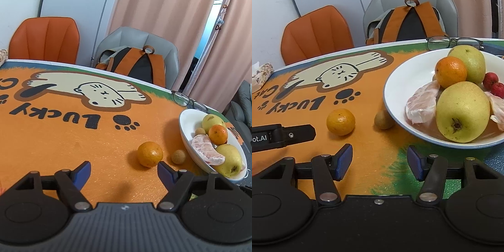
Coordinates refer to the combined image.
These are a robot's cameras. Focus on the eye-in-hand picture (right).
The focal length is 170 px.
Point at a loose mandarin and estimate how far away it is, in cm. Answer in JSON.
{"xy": [341, 121], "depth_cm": 22.3}
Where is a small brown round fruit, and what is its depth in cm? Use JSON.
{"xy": [383, 120], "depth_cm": 21.7}
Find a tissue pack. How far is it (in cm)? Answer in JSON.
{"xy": [257, 78], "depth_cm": 50.5}
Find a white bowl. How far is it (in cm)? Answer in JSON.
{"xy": [397, 84], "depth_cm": 24.6}
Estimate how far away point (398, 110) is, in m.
0.204
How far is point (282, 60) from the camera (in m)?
0.958
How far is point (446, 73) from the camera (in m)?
0.185
